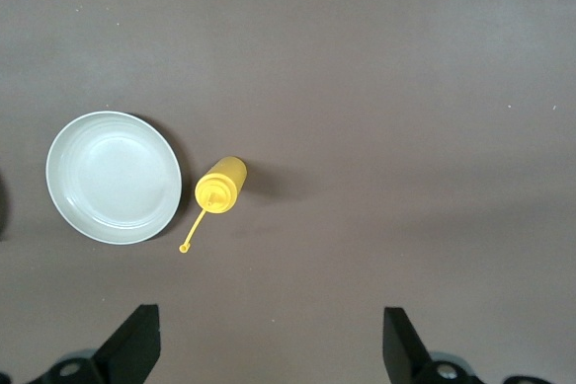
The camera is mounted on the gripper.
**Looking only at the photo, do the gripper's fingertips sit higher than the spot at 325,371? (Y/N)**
Y

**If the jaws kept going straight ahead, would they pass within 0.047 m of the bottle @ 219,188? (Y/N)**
N

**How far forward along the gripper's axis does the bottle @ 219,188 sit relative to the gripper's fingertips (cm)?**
about 26.3 cm

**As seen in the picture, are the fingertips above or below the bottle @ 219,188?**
below

